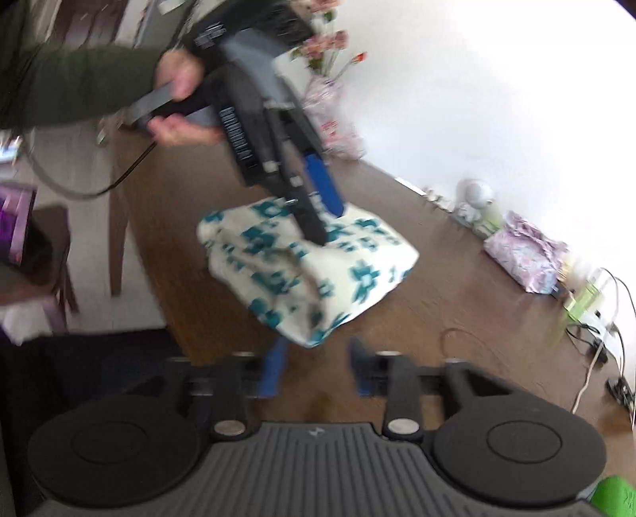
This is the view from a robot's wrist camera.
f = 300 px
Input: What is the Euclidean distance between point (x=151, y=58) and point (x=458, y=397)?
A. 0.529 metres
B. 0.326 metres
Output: B
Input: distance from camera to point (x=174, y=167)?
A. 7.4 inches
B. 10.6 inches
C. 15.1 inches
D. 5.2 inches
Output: C
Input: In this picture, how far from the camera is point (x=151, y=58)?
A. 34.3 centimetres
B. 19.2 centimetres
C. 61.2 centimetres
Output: B
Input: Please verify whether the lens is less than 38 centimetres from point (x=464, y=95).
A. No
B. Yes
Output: A
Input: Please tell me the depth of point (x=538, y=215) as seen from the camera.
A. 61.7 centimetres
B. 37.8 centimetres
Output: A
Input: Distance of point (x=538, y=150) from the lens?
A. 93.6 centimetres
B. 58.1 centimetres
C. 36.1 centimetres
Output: B
